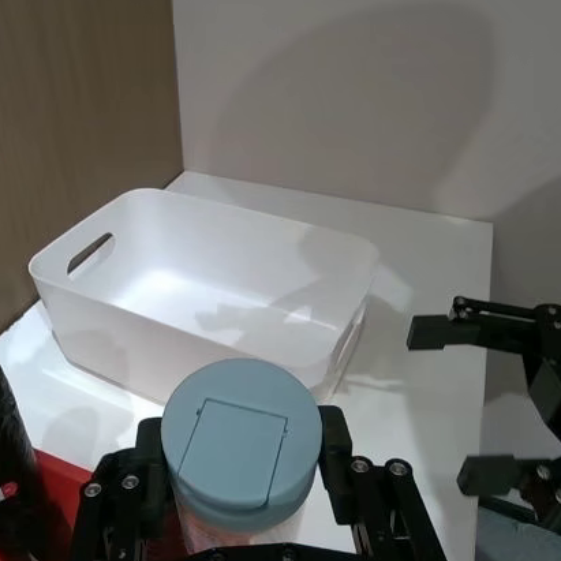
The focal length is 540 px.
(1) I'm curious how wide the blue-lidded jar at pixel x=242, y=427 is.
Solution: 48 mm
